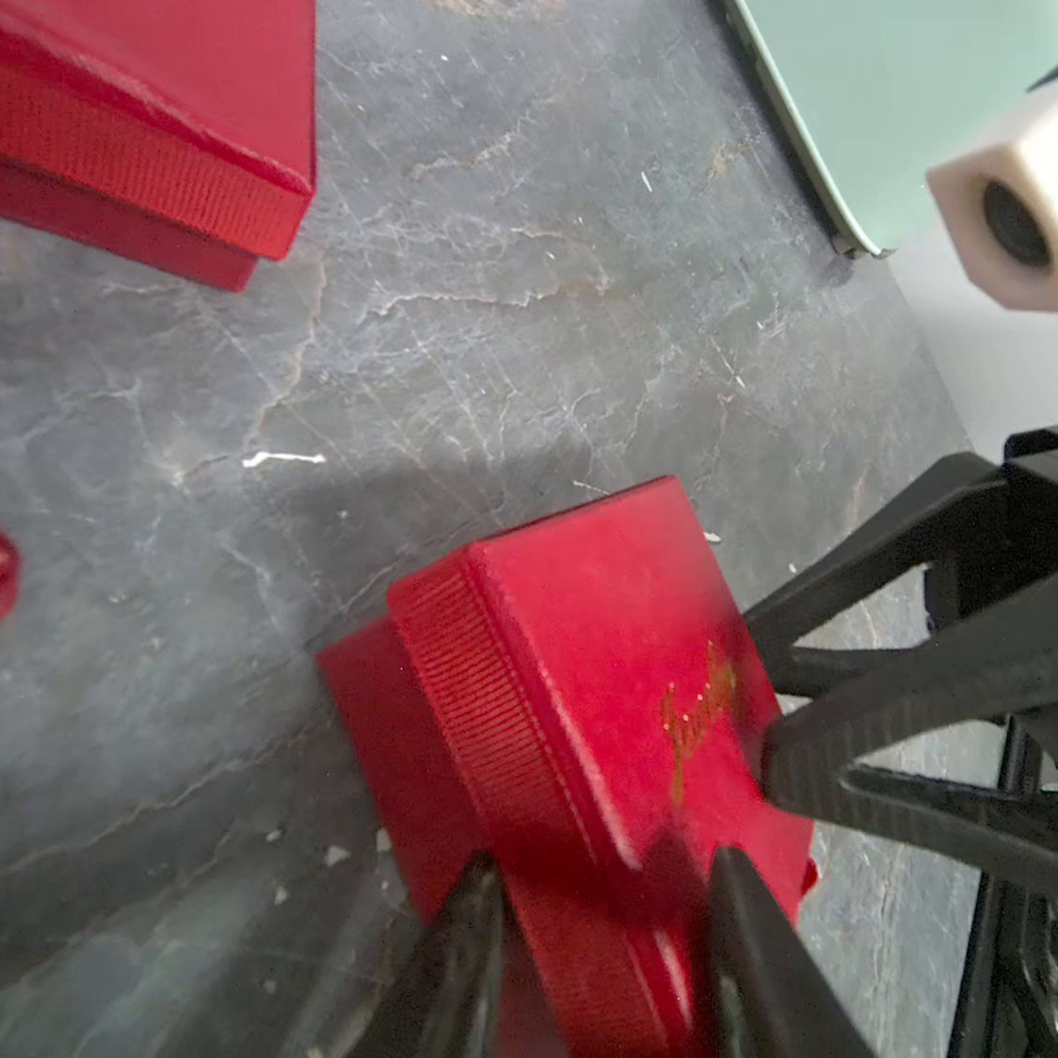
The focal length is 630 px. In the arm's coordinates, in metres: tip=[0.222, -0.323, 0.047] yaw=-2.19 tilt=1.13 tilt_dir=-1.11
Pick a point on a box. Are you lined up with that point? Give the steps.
Box: at (585, 671)
Going straight down, the gripper lands at: (603, 856)
Offset right in the picture ~ -0.011 m
Offset up in the picture ~ 0.023 m
Picture right, in the arm's axes = (cos(yaw), sin(yaw)) = (cos(-2.19), sin(-2.19)) = (-0.580, -0.814)
Picture up, in the arm's axes = (-sin(yaw), cos(yaw)) = (0.814, -0.580)
Move = offset right * picture right + offset up * picture up = -0.011 * (-0.580, -0.814) + 0.023 * (0.814, -0.580) = (0.025, -0.004) m
Target = tip + move = (0.222, -0.323) + (0.025, -0.004) = (0.247, -0.327) m
Length of the move = sqrt(0.025**2 + (-0.004)**2) = 0.025 m
Lined up (within 0.02 m)? 0.025 >= 0.02, so no
